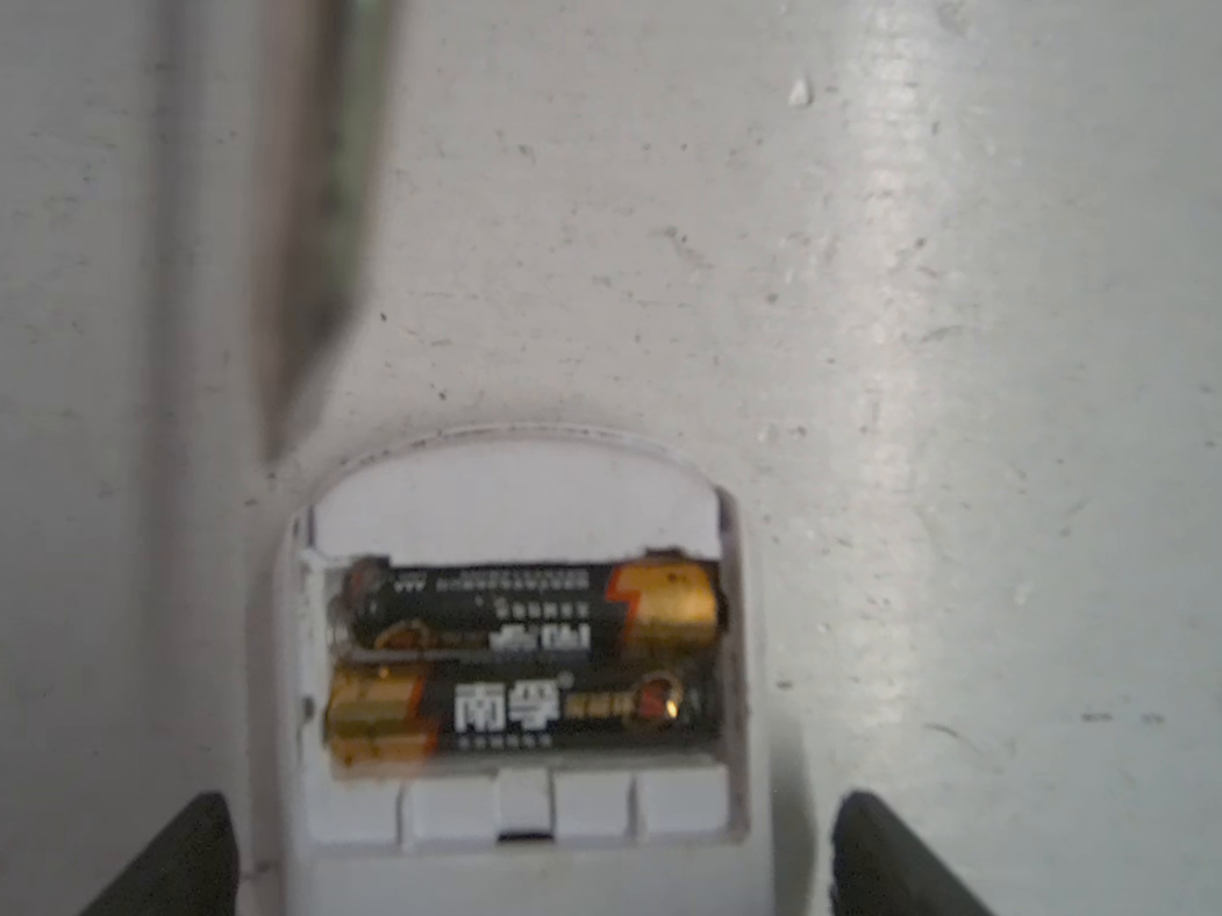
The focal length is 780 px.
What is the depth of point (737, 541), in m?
0.093
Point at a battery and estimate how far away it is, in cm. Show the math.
Pixel: (641, 608)
Edge pixels: (335, 612), (723, 602)
Apparent span = sqrt((723 - 335)^2 + (612 - 602)^2) = 388 px
Real span: about 4.5 cm
Depth = focal length * real span / apparent span = 780 * 4.5 / 388 = 9.0 cm
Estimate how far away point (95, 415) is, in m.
0.104
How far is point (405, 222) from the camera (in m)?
0.103
